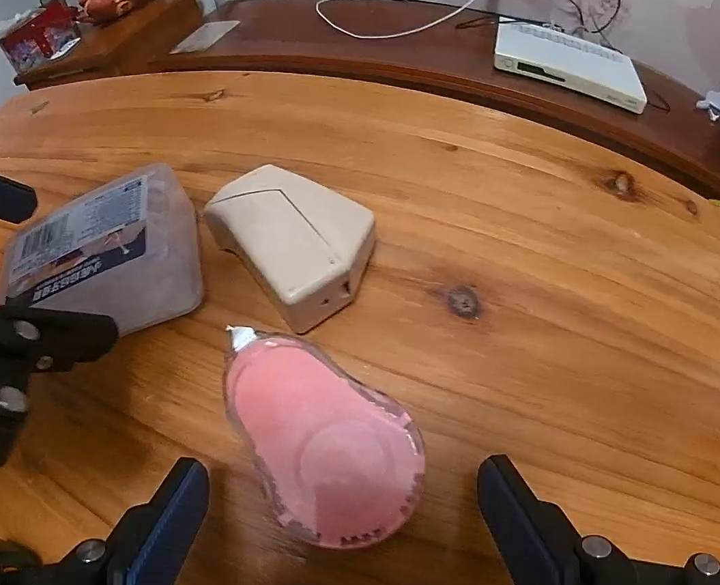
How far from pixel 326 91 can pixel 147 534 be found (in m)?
0.224

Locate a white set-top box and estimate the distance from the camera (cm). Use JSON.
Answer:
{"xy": [570, 66], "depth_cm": 68.0}

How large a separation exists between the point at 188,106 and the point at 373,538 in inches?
9.68

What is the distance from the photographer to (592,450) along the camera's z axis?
119 millimetres

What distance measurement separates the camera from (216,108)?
21.9 centimetres

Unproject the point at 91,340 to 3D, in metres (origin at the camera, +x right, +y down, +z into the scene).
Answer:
(-0.087, 0.013, 0.116)

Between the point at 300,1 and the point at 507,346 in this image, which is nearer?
the point at 507,346

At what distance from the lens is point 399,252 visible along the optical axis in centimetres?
16.0

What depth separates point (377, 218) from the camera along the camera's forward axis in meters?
0.169

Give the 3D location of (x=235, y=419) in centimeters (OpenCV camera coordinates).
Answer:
(-3.7, 3.7, 11.7)

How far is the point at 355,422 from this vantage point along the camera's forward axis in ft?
0.367

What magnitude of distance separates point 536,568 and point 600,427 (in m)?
0.073

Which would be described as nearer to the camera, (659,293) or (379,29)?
(659,293)

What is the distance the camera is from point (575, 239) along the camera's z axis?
162mm

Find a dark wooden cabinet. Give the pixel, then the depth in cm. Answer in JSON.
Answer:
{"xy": [407, 46], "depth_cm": 78.9}

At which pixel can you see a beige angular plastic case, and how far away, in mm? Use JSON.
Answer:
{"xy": [297, 237], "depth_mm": 136}

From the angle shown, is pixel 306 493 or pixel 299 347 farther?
pixel 299 347

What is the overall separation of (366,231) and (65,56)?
119.9 centimetres

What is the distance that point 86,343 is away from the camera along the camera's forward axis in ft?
0.367

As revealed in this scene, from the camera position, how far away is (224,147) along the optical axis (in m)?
0.199
